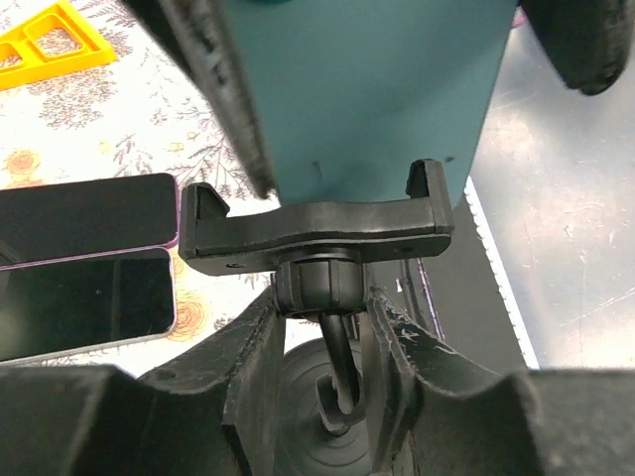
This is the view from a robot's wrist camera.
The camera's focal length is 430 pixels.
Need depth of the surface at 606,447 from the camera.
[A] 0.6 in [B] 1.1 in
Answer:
[B]
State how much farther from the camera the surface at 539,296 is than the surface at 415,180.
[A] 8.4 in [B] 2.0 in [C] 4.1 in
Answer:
[A]
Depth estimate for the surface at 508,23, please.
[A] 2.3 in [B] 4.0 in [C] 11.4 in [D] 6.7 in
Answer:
[B]
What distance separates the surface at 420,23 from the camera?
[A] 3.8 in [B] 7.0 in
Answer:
[A]
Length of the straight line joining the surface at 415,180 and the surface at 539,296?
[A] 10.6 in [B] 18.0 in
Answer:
[A]
